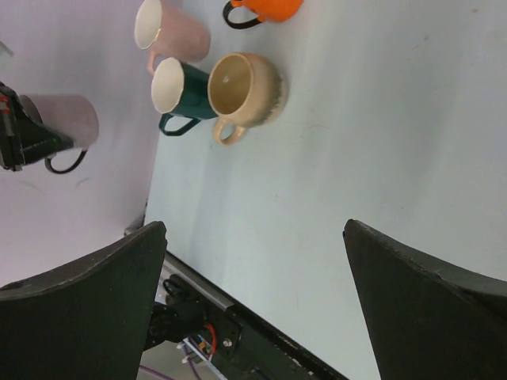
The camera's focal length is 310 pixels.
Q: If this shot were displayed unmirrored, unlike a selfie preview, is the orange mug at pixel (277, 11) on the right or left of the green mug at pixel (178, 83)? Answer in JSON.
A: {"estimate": "right"}
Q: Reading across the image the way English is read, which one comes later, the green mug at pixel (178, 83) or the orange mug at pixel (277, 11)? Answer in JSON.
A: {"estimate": "the orange mug"}
